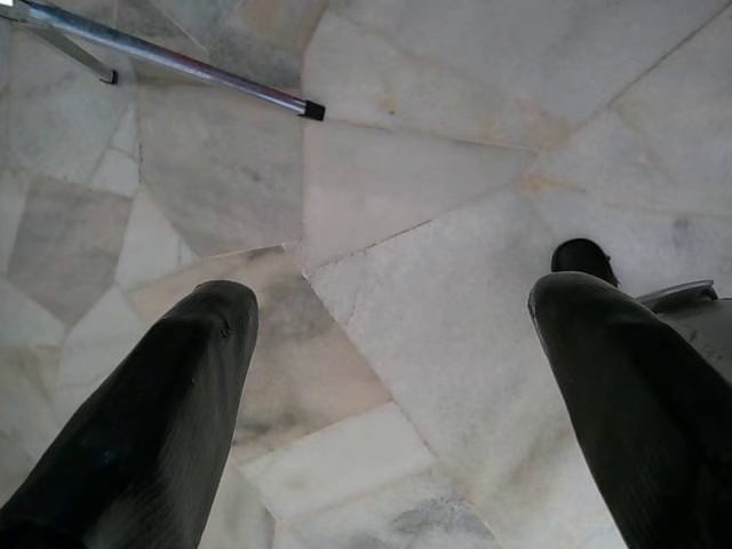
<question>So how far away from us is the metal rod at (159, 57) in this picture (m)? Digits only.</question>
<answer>0.535</answer>
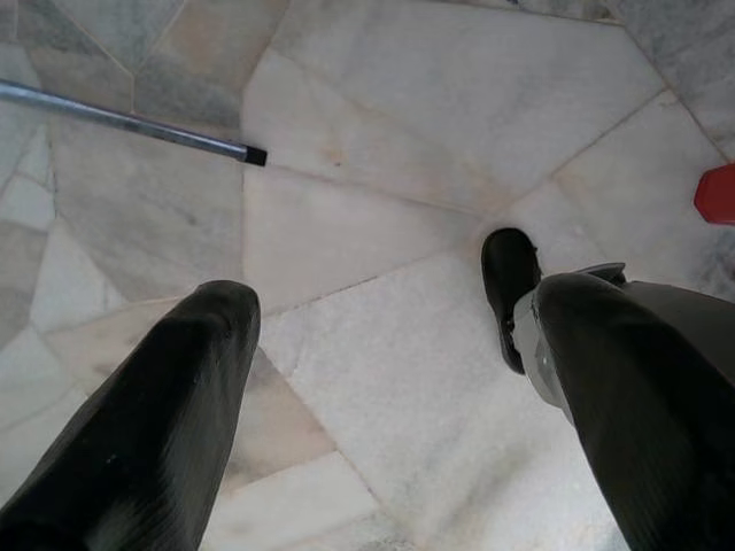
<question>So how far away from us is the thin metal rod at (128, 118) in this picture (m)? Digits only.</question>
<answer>0.655</answer>
